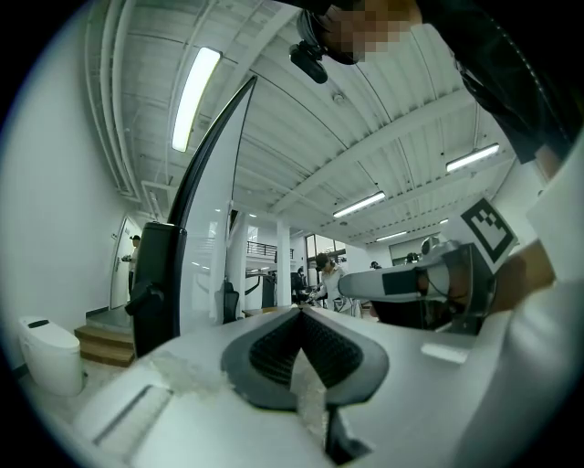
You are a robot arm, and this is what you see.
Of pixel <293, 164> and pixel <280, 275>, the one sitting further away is pixel <280, 275>.
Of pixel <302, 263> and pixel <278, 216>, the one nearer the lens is pixel <278, 216>.
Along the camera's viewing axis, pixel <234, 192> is 2.61 m out.
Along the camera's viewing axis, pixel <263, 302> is 2.80 m out.
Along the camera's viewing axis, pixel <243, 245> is 2.79 m out.
